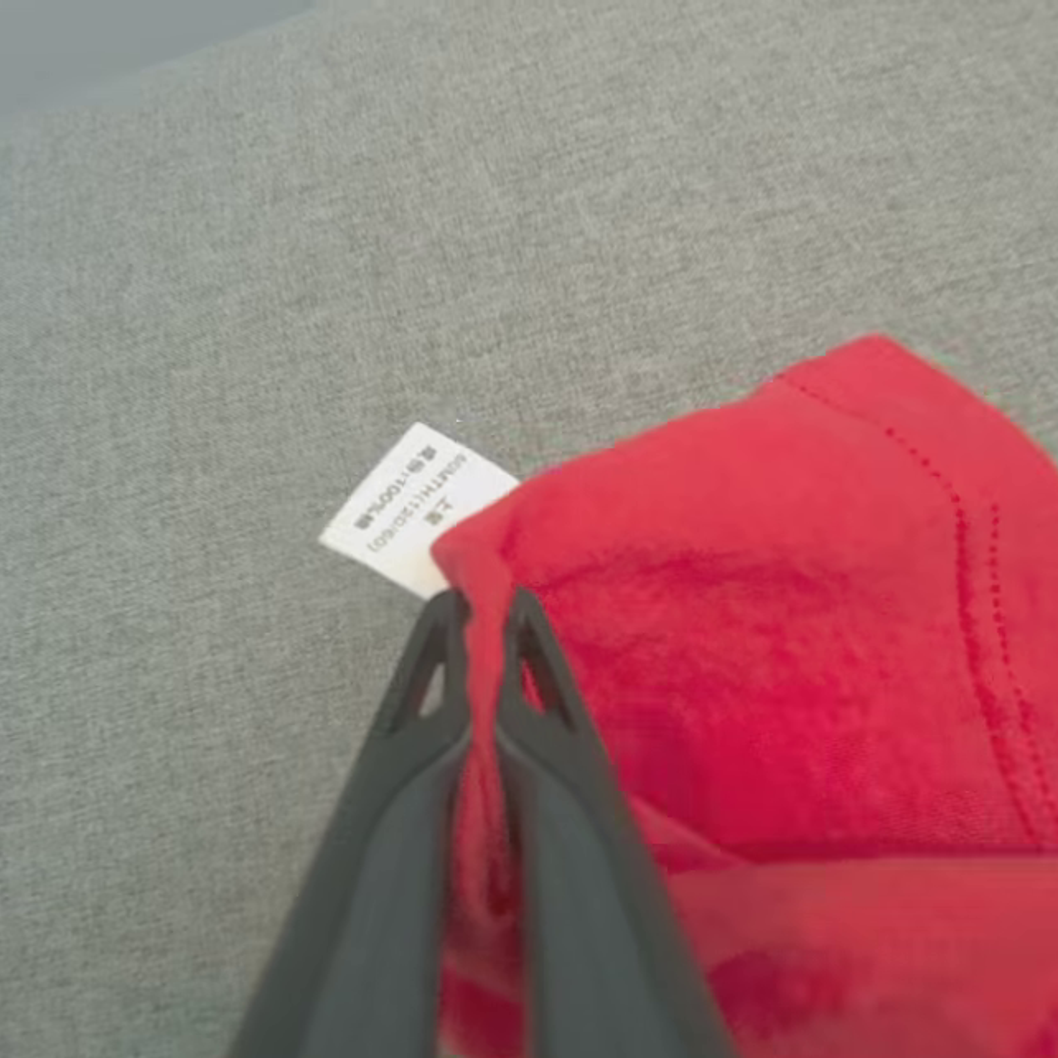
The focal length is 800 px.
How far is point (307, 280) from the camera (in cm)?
19.2
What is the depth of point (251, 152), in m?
0.210
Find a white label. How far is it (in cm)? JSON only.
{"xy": [430, 483], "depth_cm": 17.0}
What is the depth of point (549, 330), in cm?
17.4
